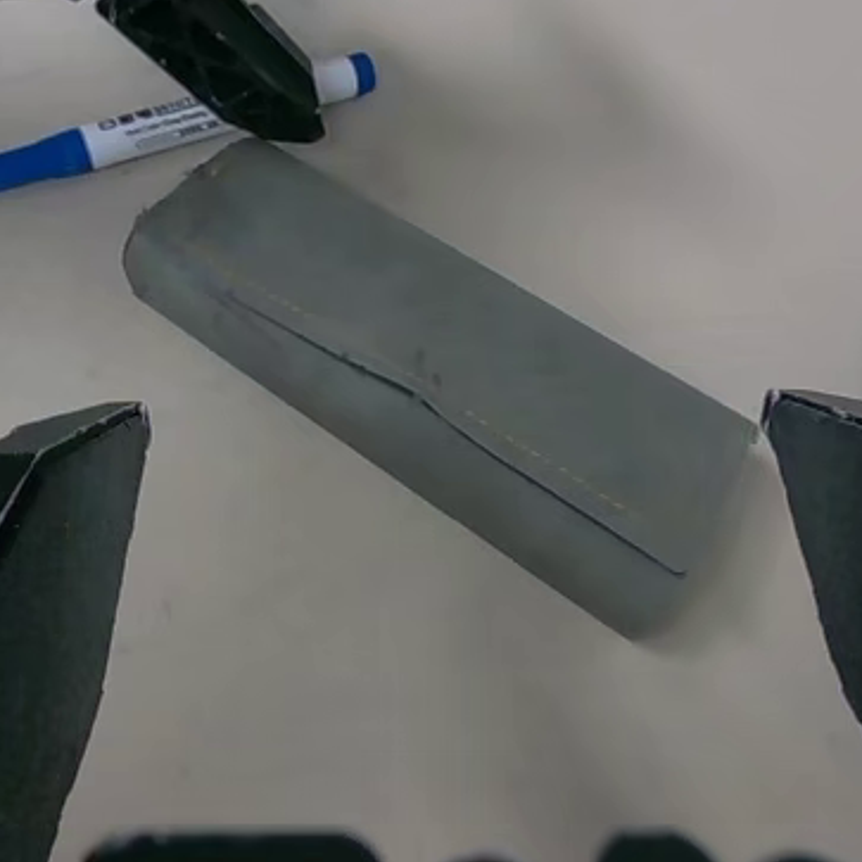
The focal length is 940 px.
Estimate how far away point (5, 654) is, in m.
0.068
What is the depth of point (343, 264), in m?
0.239
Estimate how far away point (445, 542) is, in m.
0.214
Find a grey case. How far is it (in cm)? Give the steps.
Pixel: (575, 454)
Endpoints: (150, 209), (710, 541)
Size in pixels = sqrt((710 - 150)^2 + (541 - 209)^2) = 651 px
Real size ≈ 15.8 cm
Depth = focal length * real size / size in pixels = 940 * 15.8 / 651 = 22.8 cm
